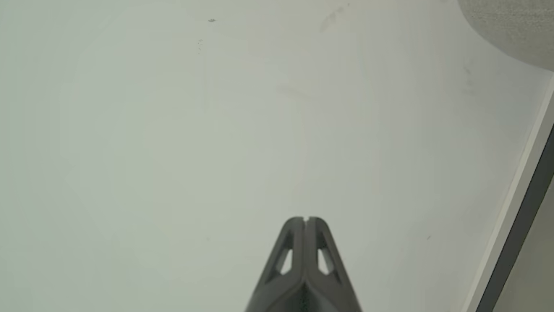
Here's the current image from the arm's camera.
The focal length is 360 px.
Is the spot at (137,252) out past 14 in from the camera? Yes
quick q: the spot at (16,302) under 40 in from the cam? Yes
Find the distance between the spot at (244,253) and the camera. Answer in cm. 64.9 cm
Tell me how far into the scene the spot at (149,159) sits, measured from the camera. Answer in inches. 23.2 in
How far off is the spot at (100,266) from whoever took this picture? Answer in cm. 65.8 cm
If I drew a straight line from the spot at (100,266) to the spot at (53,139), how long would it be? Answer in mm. 244 mm
